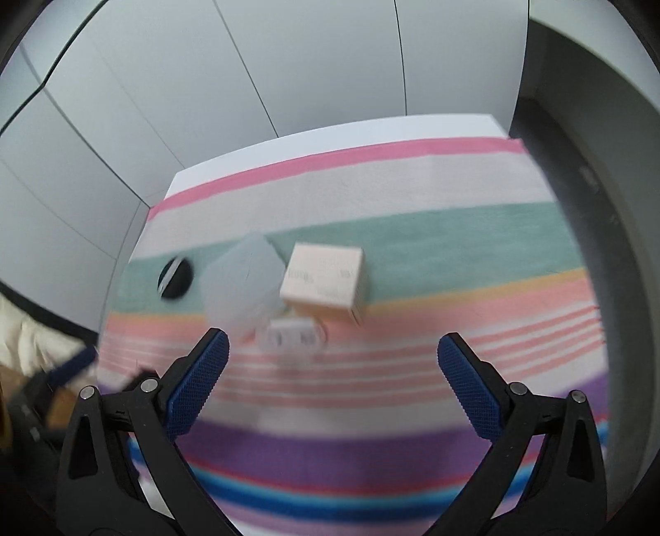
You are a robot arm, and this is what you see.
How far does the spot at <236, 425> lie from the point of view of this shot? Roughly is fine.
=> 18 cm
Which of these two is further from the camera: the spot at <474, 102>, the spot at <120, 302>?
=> the spot at <474, 102>
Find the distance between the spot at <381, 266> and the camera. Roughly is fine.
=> 22 cm
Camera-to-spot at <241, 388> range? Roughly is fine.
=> 19 cm
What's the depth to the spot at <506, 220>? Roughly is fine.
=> 21 cm
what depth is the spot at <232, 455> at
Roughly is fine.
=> 16 cm
